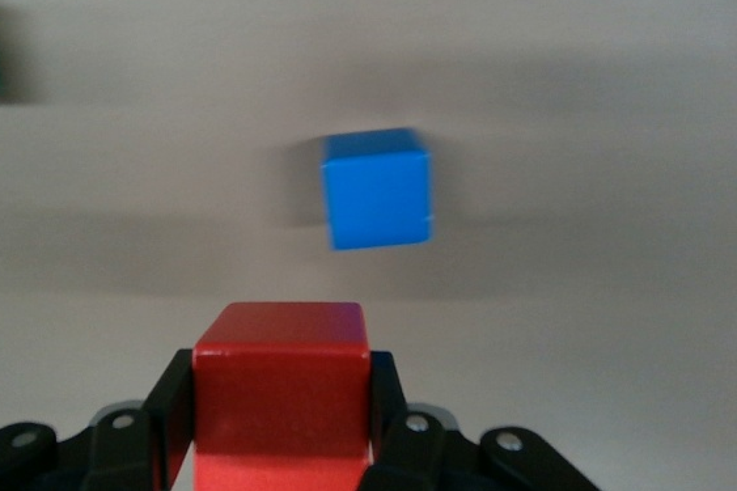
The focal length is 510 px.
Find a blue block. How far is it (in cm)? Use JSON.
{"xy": [376, 187], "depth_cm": 24.6}
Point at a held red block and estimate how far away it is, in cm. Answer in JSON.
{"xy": [282, 396], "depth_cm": 14.2}
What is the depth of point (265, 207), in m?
0.302
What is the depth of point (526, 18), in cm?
26.2
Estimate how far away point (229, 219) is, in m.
0.305
